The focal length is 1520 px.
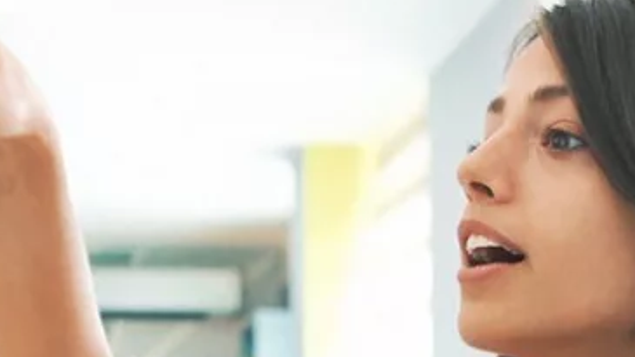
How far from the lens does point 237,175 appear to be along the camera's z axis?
18.9 feet

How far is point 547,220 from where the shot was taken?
2.94 feet

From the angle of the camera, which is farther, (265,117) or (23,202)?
(265,117)

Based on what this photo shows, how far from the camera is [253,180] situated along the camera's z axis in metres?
5.87

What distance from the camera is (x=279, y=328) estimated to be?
21.8 feet

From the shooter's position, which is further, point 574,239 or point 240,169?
point 240,169

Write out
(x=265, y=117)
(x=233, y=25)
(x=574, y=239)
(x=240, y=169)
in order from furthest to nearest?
(x=240, y=169)
(x=265, y=117)
(x=233, y=25)
(x=574, y=239)

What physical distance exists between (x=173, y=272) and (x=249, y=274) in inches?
17.0

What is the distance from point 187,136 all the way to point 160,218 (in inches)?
71.9

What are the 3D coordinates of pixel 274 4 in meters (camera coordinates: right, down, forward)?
(-0.10, -0.40, 3.49)

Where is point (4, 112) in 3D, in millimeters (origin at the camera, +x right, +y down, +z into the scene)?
(-182, -39, 882)

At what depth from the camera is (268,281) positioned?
7.60 meters

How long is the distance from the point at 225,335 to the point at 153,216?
1056 mm

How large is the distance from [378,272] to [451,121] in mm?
1510

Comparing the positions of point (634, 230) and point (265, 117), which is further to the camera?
point (265, 117)

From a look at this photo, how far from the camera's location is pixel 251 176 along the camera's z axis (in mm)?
5791

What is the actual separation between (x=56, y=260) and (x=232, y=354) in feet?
21.5

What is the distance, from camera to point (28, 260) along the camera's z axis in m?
1.00

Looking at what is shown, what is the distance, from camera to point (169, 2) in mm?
3443

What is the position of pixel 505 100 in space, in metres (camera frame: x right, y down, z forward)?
(0.12, -0.05, 0.97)

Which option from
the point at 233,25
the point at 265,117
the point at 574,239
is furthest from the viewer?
the point at 265,117

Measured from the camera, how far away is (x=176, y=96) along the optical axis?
4.44 metres

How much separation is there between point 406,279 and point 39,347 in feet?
14.4
